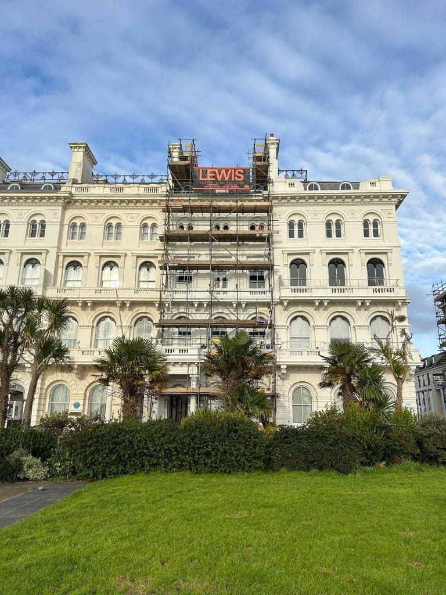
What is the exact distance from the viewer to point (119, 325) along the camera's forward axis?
95.2 ft

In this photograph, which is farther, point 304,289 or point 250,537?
point 304,289

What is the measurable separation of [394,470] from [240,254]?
18590mm

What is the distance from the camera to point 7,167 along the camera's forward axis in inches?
1436

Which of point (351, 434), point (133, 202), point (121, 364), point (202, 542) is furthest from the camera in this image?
point (133, 202)

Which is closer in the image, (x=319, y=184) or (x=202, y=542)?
(x=202, y=542)

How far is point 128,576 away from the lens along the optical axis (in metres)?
5.93

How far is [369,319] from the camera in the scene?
28.3 metres

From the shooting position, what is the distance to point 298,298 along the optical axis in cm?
2831

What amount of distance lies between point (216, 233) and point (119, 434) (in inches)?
708

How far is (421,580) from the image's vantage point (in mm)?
5840

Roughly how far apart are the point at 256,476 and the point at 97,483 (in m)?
4.79

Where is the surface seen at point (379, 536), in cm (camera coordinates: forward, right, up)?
(754, 274, -418)

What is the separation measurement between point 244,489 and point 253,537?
13.3ft

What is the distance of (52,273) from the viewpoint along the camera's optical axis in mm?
29984

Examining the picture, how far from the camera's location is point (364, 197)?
3047cm

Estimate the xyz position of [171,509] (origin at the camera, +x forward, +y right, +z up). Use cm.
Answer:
(930, -112, -458)

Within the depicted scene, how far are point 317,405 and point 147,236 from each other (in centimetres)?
1669

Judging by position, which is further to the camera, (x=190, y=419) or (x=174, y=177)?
(x=174, y=177)

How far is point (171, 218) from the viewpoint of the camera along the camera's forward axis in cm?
3119

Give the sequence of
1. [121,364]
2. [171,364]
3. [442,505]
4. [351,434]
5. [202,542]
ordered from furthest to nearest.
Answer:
[171,364] → [121,364] → [351,434] → [442,505] → [202,542]

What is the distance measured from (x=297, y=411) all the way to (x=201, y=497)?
58.4 feet

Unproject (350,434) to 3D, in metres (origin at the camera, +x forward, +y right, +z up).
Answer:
(14.63, 4.34, -4.68)
